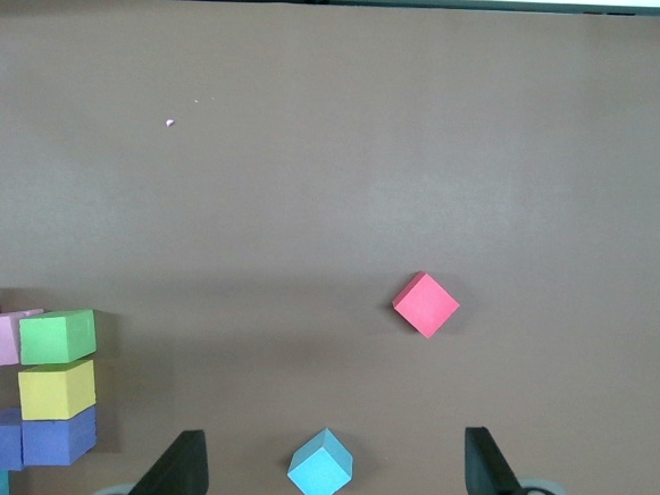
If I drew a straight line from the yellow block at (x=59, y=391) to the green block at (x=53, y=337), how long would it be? Approximately 7.0cm.
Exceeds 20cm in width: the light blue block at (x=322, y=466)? No.
